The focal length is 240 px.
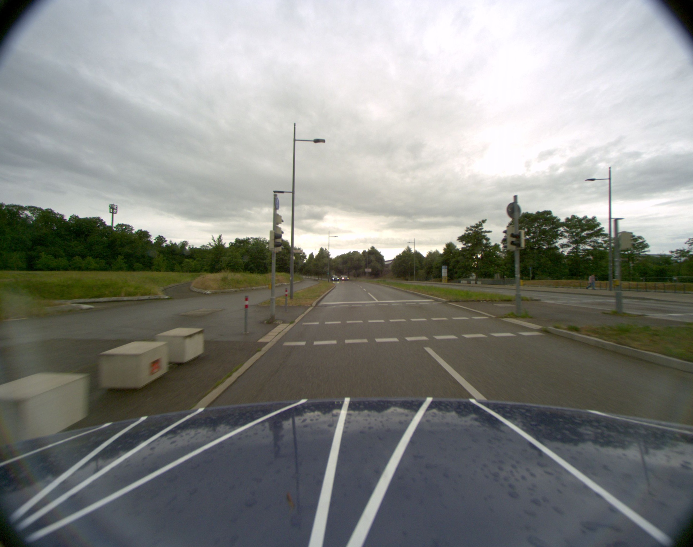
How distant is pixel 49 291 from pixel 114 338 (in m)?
9.89

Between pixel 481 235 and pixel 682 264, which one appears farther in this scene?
pixel 682 264

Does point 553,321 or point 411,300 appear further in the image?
point 411,300

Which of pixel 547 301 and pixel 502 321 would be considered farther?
pixel 547 301

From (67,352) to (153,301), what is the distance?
29.6ft

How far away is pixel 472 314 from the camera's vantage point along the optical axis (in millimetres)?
9956

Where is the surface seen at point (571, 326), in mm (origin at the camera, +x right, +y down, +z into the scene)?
(7104, 1588, 7728)

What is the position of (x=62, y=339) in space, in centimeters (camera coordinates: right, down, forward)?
(-678, 150, 579)

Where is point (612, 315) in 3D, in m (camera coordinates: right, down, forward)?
(10.82, 1.61, 9.95)

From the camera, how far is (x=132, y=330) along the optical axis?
681cm

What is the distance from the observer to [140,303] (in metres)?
12.5

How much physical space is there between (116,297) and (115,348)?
9.66 meters

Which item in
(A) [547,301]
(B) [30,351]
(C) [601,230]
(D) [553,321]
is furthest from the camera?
(C) [601,230]

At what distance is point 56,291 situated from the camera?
1150 cm

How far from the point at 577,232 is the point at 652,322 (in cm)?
4532

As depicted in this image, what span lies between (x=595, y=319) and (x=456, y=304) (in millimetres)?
4941

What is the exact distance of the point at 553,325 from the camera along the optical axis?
7906 millimetres

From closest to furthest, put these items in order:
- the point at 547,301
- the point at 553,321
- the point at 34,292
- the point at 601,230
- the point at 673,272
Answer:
the point at 553,321 → the point at 34,292 → the point at 547,301 → the point at 601,230 → the point at 673,272

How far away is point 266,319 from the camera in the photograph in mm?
7695

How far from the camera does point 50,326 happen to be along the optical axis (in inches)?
274

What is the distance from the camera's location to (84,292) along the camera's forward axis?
12.1 m

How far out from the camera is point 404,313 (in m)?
10.7

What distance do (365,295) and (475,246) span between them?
3081cm
